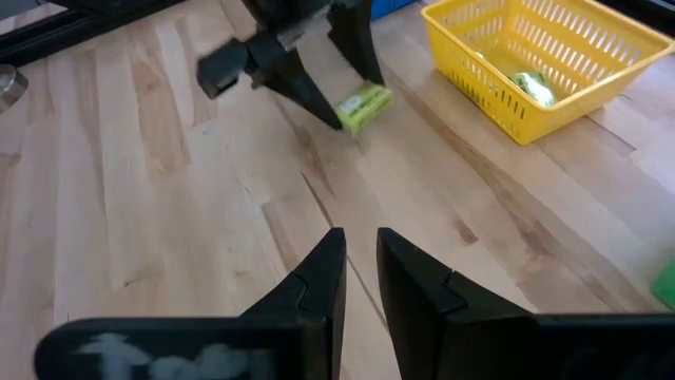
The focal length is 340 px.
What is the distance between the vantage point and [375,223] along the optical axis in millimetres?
260

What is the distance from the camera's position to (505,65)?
330 mm

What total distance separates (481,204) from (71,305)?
0.324m

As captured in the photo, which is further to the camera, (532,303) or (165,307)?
(165,307)

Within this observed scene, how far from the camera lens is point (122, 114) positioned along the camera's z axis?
1.267ft

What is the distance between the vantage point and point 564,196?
247mm

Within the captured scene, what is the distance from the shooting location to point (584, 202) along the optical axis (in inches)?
9.53

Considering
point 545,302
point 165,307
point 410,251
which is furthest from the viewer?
point 165,307

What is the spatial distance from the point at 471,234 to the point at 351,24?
0.187 m

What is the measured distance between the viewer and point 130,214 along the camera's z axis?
0.996 ft

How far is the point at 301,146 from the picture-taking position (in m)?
0.315

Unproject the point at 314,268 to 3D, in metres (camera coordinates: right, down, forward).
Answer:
(-0.005, 0.018, 0.076)

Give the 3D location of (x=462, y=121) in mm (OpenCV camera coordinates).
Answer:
(111, -59, 300)

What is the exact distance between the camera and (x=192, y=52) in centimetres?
43.3

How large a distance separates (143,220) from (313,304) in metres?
0.288

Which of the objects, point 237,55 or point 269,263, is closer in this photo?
point 237,55

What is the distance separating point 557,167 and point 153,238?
1.080ft
